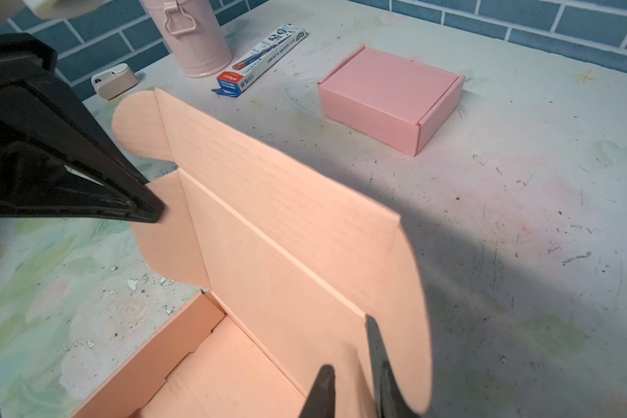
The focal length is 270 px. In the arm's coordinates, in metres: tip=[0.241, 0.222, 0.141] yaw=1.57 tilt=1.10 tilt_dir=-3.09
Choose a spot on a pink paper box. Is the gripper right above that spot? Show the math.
Pink paper box: at (393, 97)
Going straight down, the gripper lands at: (356, 385)
Gap right in the image ≈ 0.044 m
Gap up in the image ≈ 0.285 m
Image right, in the arm's axes = (cos(yaw), sin(yaw)) = (cos(1.57), sin(1.57)) = (0.001, 1.000)
Image up, in the arm's axes = (-sin(yaw), cos(yaw)) = (-1.000, 0.001)
Move = gap right · image right + gap up · image up = 0.044 · (0.001, 1.000) + 0.285 · (-1.000, 0.001) = (-0.285, 0.044) m
New position = tip + move = (0.241, 0.222) + (-0.285, 0.044) = (-0.044, 0.266) m
Distance to move = √((-0.285)² + 0.044²) = 0.288 m
Lined up (within 0.02 m)? 0.288 ≥ 0.02, so no
